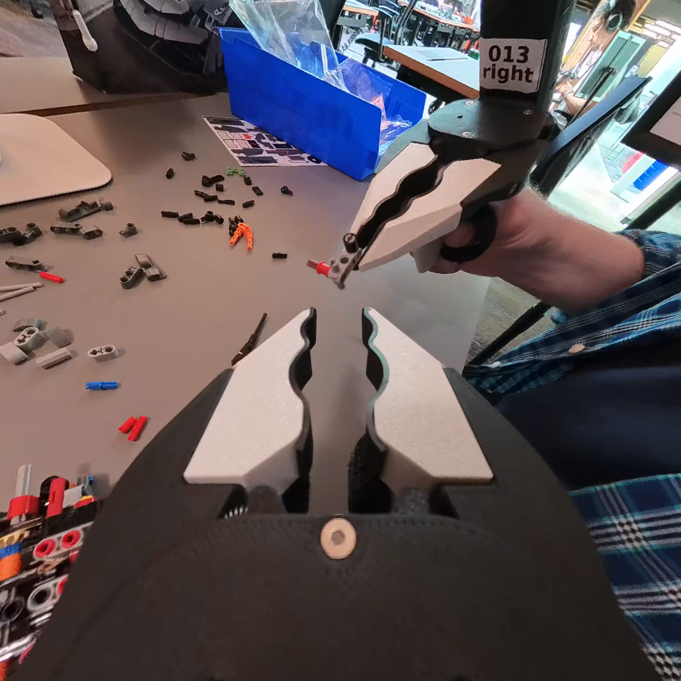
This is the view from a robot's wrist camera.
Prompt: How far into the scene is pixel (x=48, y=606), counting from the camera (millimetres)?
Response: 106

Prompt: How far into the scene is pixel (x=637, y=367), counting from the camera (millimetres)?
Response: 199

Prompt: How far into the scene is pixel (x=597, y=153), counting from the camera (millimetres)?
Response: 4038

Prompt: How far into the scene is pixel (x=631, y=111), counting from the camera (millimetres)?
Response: 2213

